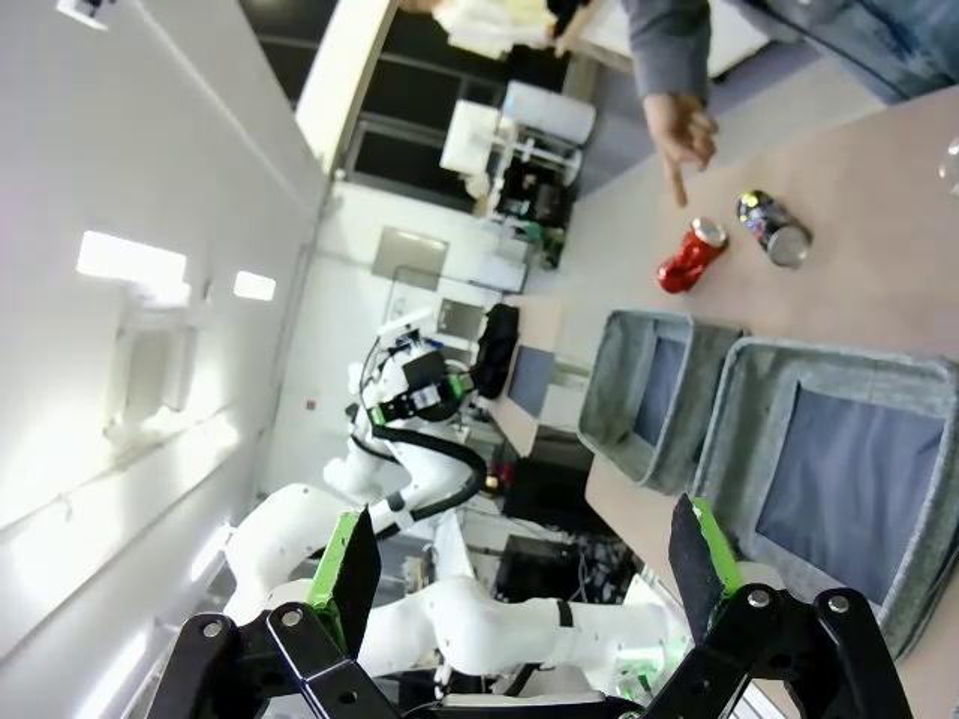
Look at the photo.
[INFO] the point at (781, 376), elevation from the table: 20 mm
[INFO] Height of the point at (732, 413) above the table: 63 mm
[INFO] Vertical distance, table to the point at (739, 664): 334 mm
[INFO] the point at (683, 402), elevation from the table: 76 mm
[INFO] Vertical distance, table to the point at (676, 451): 65 mm
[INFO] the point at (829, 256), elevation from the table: 0 mm
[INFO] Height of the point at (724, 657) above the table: 336 mm
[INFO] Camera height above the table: 399 mm
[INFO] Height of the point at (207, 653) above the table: 423 mm
